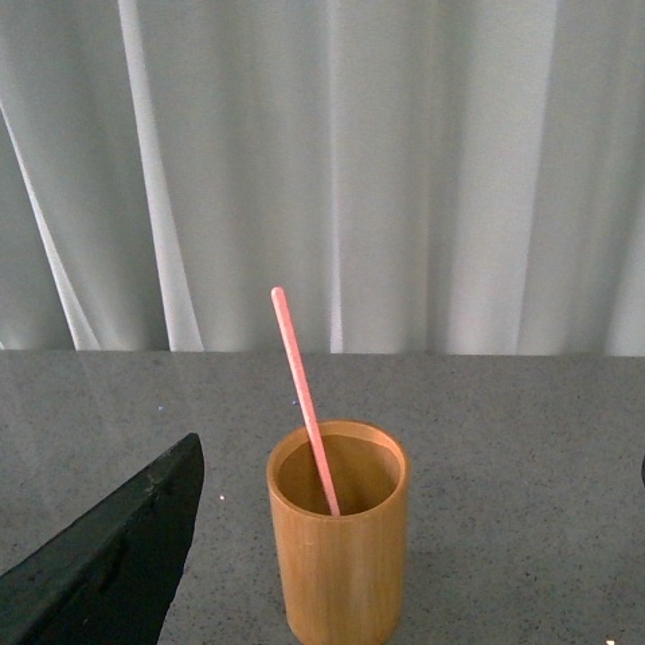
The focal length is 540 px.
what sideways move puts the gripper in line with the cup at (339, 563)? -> Left by 2.5 cm.
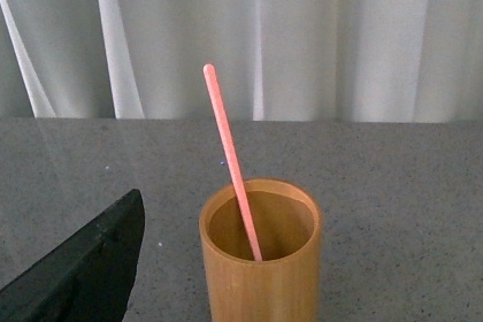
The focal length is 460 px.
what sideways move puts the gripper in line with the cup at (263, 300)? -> Left by 2.2 cm.
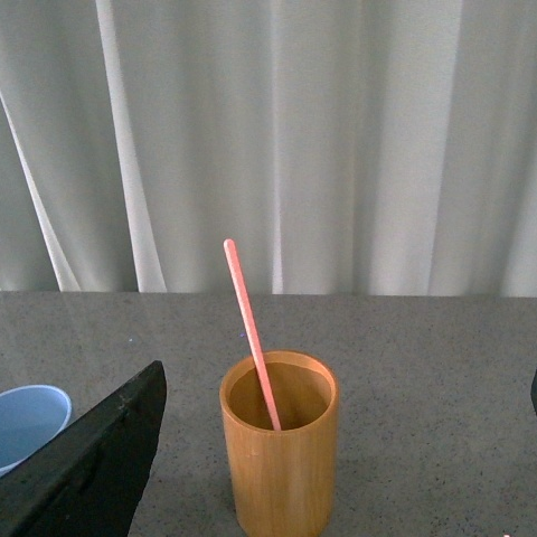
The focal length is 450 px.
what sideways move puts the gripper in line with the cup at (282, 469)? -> Left by 2.2 cm.
